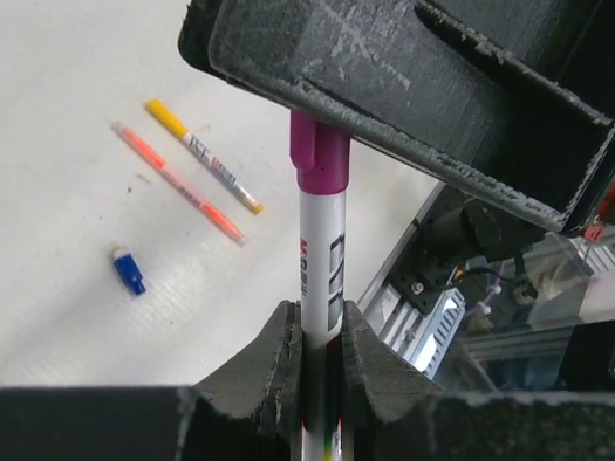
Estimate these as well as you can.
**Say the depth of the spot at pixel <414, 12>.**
78 mm

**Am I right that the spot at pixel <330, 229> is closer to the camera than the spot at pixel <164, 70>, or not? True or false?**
true

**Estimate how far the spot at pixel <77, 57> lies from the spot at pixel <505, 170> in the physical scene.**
419 mm

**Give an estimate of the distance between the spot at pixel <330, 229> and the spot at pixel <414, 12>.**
46 mm

